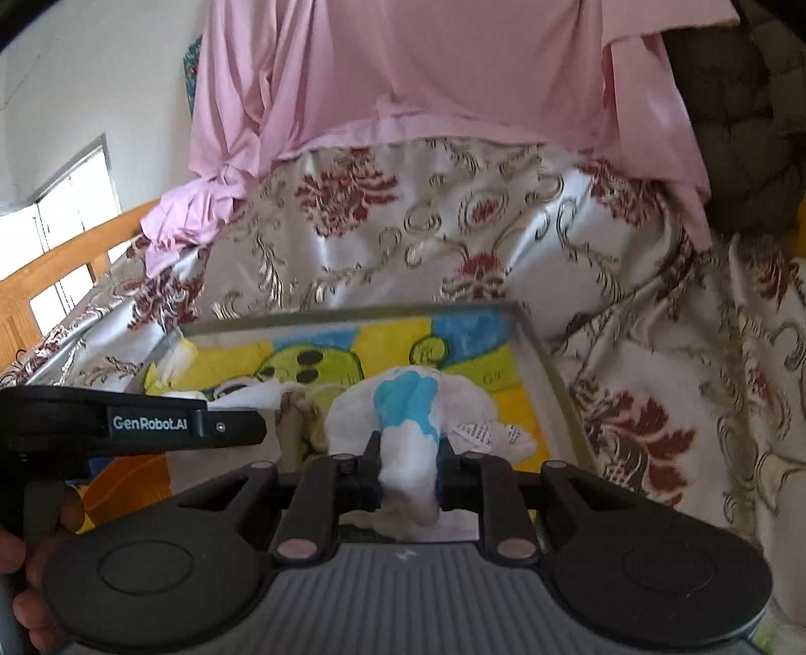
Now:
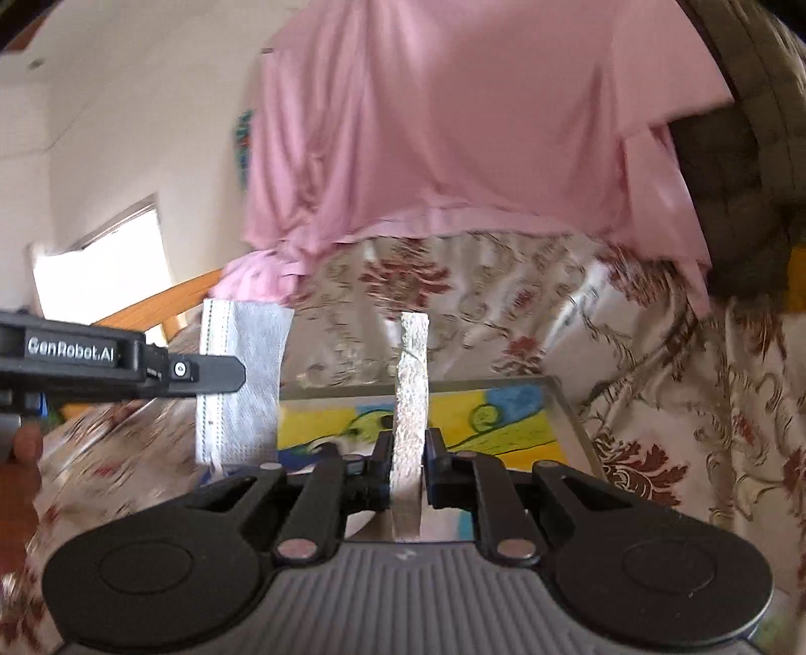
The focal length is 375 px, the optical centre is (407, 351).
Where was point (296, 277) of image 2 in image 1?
[232, 201]
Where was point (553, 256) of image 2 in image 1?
[523, 163]
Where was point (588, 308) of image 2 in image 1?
[564, 222]
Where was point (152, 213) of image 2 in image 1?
[101, 155]
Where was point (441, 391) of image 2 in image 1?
[376, 319]
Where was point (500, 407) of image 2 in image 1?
[451, 340]
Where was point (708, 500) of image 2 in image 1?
[721, 481]
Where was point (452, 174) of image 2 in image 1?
[412, 86]
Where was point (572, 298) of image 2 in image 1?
[545, 208]
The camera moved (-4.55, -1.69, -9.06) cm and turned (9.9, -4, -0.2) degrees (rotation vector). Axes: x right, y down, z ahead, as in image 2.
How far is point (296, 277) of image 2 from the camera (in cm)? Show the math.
Match in image 1: (232, 201)
Lens distortion: too large to triangulate
Depth: about 77.0 cm
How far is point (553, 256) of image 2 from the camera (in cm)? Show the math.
Match in image 1: (523, 163)
Lens distortion: too large to triangulate
Depth: about 53.2 cm
